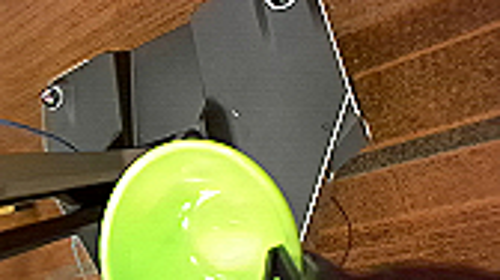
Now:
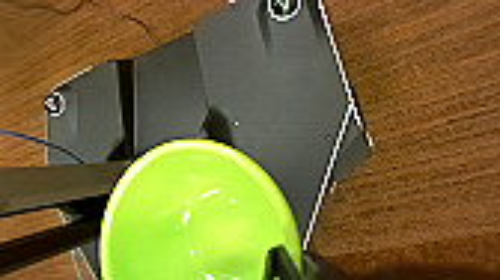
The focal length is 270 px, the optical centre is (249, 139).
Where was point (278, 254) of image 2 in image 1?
on the gripper
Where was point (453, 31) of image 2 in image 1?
out of view
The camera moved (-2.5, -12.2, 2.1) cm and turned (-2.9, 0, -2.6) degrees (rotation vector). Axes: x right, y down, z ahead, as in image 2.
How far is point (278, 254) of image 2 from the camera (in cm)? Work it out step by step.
Same point in image 1: it moves with the camera, so can't triangulate
Depth by eye: about 11.6 cm
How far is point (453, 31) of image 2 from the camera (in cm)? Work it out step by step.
Same point in image 1: out of view, so can't triangulate
Depth by eye: about 58.1 cm
